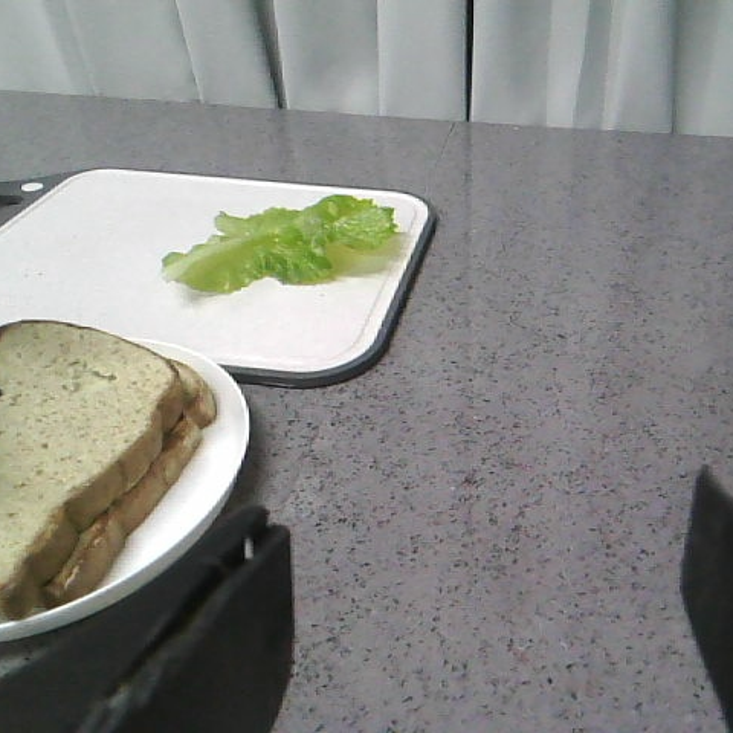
If someone pokes the left side of the lettuce near [287, 245] from the camera's perspective, does it slide farther or closer with respect to the bread near [87, 411]? farther
After a horizontal flip of the picture, would the bread near [87, 411] sit further to the right or left than the lettuce near [287, 245]? right
Would panning the wrist camera slightly right bring the plate near [184, 515] nearer the image centre? no
Imagine walking toward the camera from a point far beyond both objects along its line of sight. Which would you reach second, the bread near [87, 411] or the lettuce near [287, 245]? the bread
In a depth map from this camera where larger values mean farther, would the bread near [87, 411] have a larger value than the lettuce near [287, 245]? no
